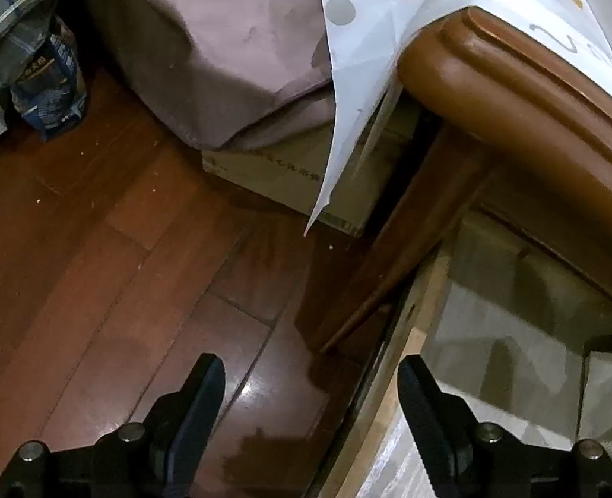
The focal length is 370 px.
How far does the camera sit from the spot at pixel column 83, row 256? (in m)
0.533 metres.

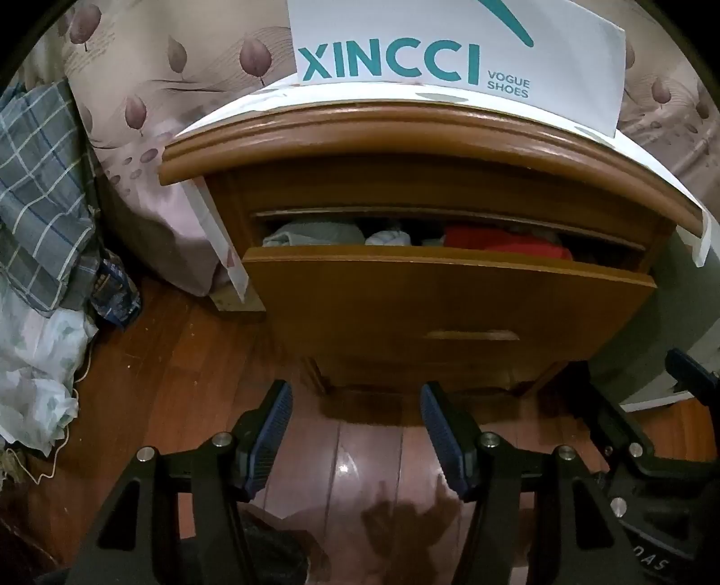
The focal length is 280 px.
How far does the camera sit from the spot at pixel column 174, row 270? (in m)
0.612 metres.

